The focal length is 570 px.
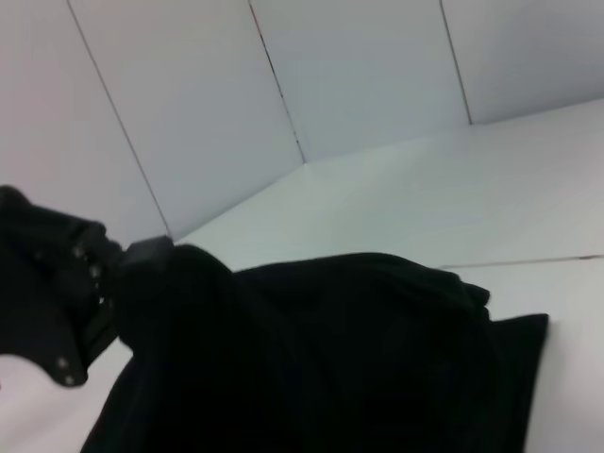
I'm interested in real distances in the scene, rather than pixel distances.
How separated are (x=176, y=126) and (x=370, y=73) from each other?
1.272 feet

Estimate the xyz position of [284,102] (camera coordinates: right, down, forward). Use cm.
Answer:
(-5.1, -28.0, 127.3)

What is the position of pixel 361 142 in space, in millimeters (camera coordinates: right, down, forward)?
(114, -182, 1205)

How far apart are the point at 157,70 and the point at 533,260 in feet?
2.61

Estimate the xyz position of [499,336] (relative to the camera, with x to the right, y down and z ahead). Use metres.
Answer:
(0.126, 0.071, 0.378)

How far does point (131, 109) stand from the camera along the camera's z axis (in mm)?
1003

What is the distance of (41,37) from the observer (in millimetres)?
895

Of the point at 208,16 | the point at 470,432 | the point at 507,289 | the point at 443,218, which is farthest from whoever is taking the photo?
the point at 208,16

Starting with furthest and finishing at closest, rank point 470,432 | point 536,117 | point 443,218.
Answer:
point 536,117 > point 443,218 > point 470,432

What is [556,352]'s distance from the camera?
1.132 ft

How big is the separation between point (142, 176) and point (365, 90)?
0.47m

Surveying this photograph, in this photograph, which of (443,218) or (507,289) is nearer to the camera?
(507,289)

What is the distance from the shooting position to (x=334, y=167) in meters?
1.17

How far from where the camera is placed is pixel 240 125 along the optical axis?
1.18 meters

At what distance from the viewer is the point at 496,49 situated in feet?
3.18

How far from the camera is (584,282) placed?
0.41m

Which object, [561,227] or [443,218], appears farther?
[443,218]

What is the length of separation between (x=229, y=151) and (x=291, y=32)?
279 millimetres

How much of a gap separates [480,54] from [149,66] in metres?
0.58

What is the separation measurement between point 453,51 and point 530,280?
0.68 meters

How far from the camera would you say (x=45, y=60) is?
35.41 inches

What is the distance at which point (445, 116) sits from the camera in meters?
1.07

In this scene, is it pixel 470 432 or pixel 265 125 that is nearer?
pixel 470 432
